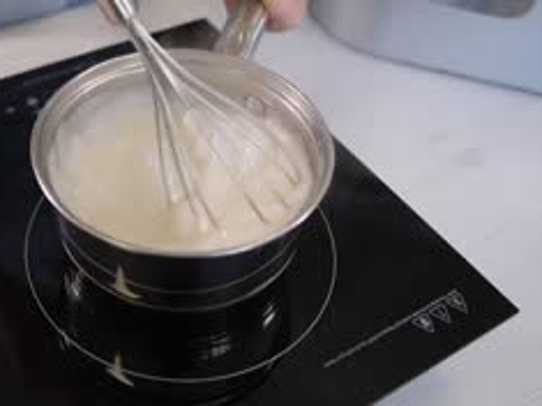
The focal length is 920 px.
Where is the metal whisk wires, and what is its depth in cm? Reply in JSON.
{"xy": [208, 139], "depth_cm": 49.3}
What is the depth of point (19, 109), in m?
0.563
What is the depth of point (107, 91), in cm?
50.0
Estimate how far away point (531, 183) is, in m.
0.543
